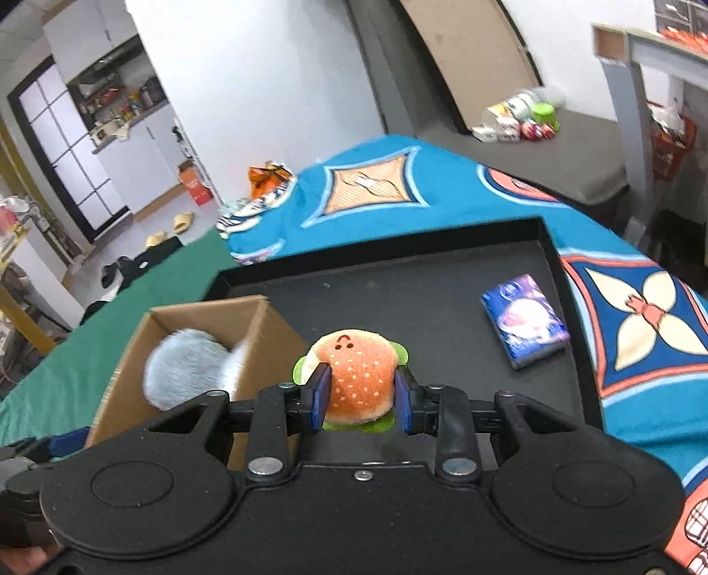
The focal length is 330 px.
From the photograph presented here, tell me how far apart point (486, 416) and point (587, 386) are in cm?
16.3

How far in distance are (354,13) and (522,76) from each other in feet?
3.139

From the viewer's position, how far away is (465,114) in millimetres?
604

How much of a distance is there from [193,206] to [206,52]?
3.683ft

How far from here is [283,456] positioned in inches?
2.37

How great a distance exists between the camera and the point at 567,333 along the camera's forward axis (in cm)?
21.7

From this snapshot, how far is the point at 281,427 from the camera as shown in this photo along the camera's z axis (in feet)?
0.237

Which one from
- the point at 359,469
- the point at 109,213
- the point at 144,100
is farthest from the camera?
the point at 109,213

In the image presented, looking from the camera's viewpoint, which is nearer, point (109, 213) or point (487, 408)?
point (487, 408)

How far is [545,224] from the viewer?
10.88 inches

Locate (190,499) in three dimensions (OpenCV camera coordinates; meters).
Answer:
(-0.030, 0.036, 0.042)

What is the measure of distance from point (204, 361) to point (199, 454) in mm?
216

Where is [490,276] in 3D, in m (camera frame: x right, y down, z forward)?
(0.121, -0.014, 0.301)

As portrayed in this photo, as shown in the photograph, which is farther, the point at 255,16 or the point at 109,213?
the point at 109,213

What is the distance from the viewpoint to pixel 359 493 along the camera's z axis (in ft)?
0.165

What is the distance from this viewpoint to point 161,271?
21.14 inches

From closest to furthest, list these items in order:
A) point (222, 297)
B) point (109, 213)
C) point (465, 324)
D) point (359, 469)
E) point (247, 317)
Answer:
point (359, 469)
point (247, 317)
point (465, 324)
point (222, 297)
point (109, 213)

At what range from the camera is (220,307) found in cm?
24.9

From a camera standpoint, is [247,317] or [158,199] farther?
[158,199]

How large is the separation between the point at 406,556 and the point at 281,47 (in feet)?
5.205

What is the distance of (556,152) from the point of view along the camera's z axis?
493 millimetres

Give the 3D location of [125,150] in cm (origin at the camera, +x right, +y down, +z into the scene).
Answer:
(-177.4, -104.3, 181.0)

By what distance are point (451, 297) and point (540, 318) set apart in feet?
0.299
